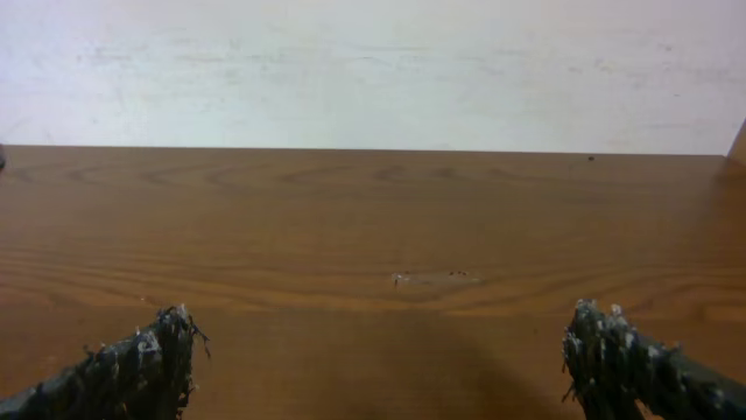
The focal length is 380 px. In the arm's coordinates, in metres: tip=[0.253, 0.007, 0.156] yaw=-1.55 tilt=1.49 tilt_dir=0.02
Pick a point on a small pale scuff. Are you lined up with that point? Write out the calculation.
Small pale scuff: pixel (431, 278)
Going straight down, the gripper lands: below the image
Offset right in the image ≈ 0.056 m
Offset up in the image ≈ 0.217 m
Image right, in the arm's axes = (cos(yaw), sin(yaw)) = (cos(-1.55), sin(-1.55)) = (0.021, -1.000)
Image up, in the arm's axes = (-sin(yaw), cos(yaw)) = (1.000, 0.021)
Move = offset right × image right + offset up × image up = 0.056 × (0.021, -1.000) + 0.217 × (1.000, 0.021) = (0.218, -0.051) m
Goal = tip + move = (0.253, 0.007) + (0.218, -0.051) = (0.471, -0.044) m
Length of the move = √(0.218² + (-0.051)²) = 0.224 m
Lined up (within 0.02 m)? 0.224 ≥ 0.02, so no
